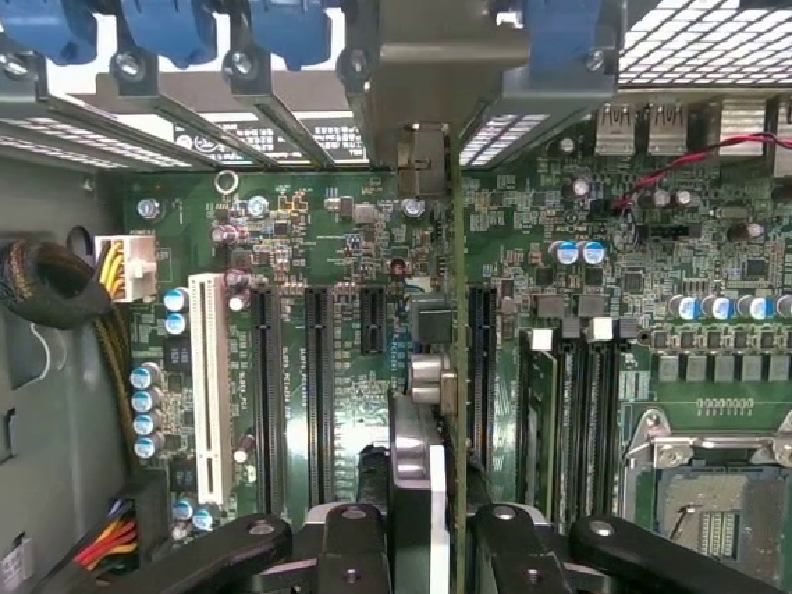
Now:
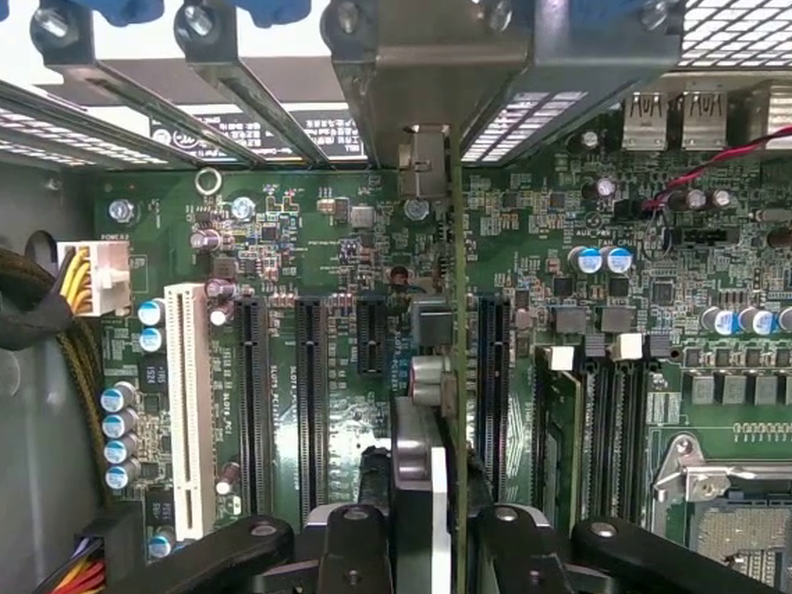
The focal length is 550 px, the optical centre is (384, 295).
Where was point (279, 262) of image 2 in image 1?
[289, 254]
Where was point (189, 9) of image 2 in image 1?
[236, 54]
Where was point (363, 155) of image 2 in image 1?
[366, 158]
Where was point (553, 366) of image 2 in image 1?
[534, 346]
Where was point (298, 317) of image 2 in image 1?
[307, 304]
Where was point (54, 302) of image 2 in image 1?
[95, 289]
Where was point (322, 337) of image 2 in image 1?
[329, 321]
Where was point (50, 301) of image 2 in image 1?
[92, 288]
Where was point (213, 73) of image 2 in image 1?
[249, 99]
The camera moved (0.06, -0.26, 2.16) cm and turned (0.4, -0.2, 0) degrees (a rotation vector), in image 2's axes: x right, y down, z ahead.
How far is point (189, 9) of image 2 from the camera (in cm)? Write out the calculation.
In image 1: (236, 54)
Lens distortion: small
Without the rotation = (236, 54) rotated by (-0.4, 0.2, 0) degrees = (239, 59)
Disparity in x = 239 − 189 = 50 px
Pixels from centre = 239 − 384 = -145 px
Depth = (focal length × move right − pixels from centre × move ahead) / disparity = (550 × 0.06 − (-145) × 2.16) / 50 = (33 − (-313.2)) / 50 = 346.2 / 50 = 6.9 cm
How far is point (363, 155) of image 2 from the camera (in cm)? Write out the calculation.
In image 1: (366, 158)
Lens distortion: small
Without the rotation = (366, 158) rotated by (-0.4, 0.2, 0) degrees = (368, 162)
Disparity in y = 162 − 155 = 7 px, too small to triangulate
Depth by eye ≈ 16.1 cm
